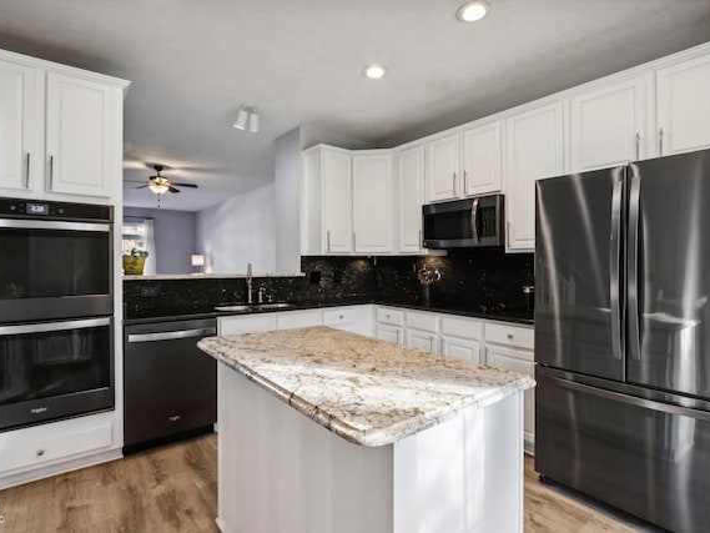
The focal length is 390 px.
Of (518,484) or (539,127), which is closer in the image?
(518,484)

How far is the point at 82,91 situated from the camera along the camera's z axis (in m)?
2.32

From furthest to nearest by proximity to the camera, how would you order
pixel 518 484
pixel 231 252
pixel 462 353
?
pixel 231 252 > pixel 462 353 > pixel 518 484

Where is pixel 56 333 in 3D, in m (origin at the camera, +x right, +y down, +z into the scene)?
(-1.74, 0.39, 2.22)

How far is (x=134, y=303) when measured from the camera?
3014mm

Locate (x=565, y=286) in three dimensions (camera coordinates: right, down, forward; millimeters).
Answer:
(1141, 108, 2129)

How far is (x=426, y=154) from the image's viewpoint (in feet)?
11.6

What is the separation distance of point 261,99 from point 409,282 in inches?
91.7

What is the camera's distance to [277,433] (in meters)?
1.32

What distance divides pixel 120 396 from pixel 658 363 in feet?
9.85

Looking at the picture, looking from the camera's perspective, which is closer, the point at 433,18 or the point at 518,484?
the point at 518,484

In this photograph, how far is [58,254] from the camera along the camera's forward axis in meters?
2.23

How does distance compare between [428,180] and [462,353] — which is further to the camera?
[428,180]

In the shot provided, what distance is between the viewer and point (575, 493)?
2.16 metres

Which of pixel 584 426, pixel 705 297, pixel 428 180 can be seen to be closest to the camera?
pixel 705 297

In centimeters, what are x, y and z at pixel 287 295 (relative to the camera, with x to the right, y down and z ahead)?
(-69, 29, 392)

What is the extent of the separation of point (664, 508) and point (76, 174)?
3564mm

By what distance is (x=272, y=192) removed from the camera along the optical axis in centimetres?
670

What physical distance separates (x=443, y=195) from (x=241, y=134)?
2.30 metres

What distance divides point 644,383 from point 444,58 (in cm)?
219

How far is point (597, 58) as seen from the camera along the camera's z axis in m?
2.60

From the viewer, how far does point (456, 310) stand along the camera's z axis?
3.10 metres

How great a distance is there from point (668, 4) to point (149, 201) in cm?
870
